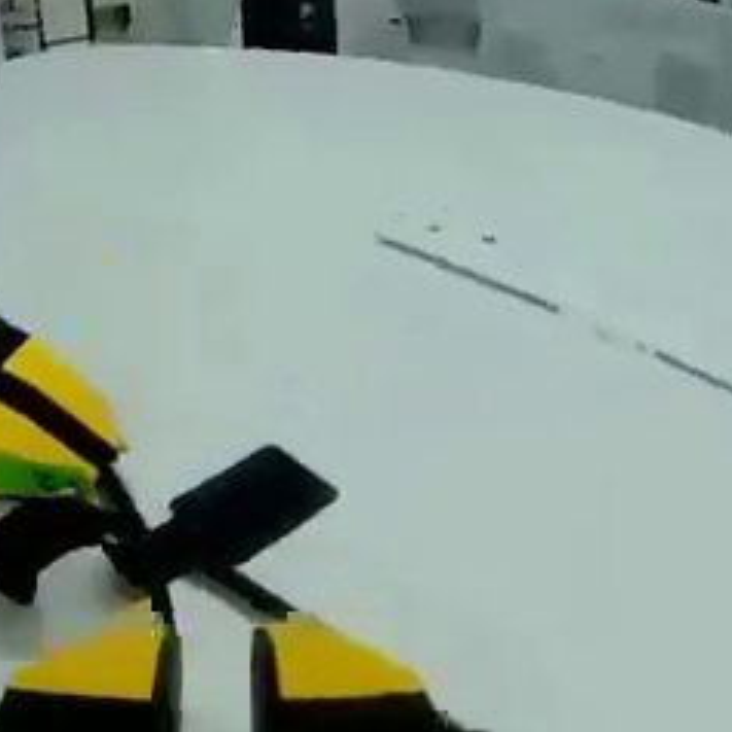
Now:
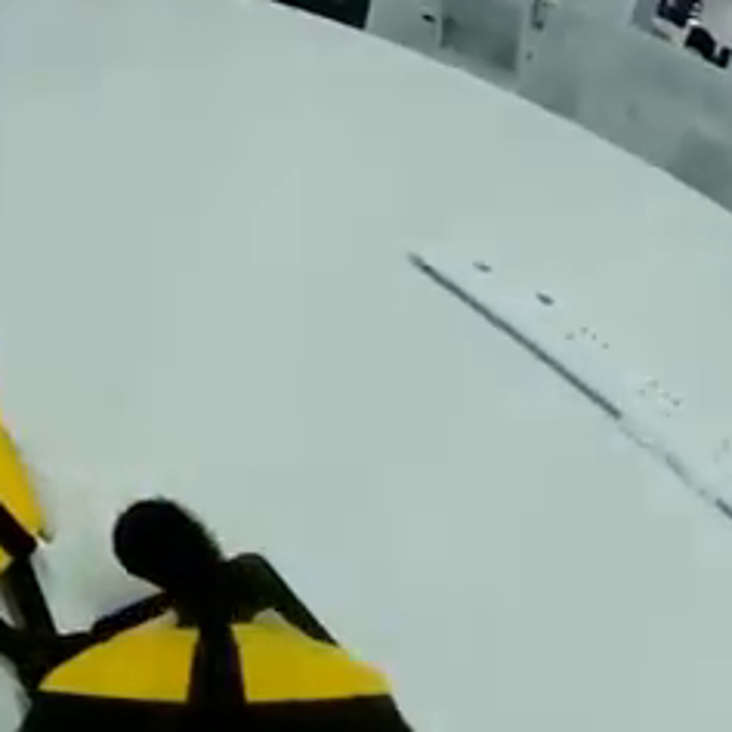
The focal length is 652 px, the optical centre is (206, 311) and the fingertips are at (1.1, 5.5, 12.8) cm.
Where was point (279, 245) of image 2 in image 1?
[269, 247]
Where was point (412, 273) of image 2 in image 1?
[380, 249]
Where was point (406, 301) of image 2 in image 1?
[374, 267]
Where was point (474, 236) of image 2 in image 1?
[431, 205]
